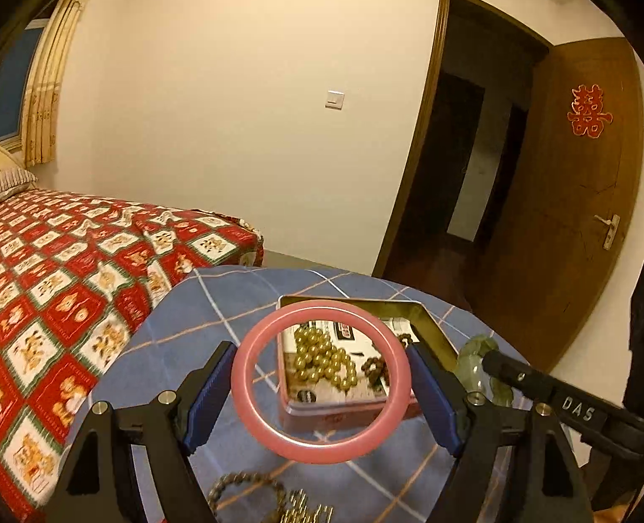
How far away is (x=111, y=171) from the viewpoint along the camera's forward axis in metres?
1.376

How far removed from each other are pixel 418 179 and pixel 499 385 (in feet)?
9.726

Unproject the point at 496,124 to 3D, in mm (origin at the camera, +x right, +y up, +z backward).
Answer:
(2089, 1690, -2270)

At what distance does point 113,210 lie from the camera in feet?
1.739

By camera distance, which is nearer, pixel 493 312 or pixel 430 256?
pixel 493 312

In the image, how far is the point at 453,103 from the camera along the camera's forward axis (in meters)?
2.281

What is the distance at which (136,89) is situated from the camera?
3.656ft

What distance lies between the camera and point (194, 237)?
1.536 ft

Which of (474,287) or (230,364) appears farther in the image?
(474,287)

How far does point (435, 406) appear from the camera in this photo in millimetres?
73

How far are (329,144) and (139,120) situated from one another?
130.2cm

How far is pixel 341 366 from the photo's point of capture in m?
0.271

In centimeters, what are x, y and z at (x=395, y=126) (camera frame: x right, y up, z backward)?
(37.8, 70.2, -117.6)

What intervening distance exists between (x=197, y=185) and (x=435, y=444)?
1628mm

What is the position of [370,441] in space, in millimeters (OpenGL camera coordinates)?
(19, -68, -80)

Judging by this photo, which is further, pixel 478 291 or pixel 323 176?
pixel 478 291

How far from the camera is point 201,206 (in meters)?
1.462

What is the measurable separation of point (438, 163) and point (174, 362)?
309.1 cm

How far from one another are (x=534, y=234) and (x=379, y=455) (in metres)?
1.493

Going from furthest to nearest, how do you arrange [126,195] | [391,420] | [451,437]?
[126,195] > [391,420] > [451,437]

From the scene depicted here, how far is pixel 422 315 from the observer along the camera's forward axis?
33.2 cm

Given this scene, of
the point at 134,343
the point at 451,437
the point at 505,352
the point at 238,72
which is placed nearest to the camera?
the point at 451,437

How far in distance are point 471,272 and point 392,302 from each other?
2501 millimetres
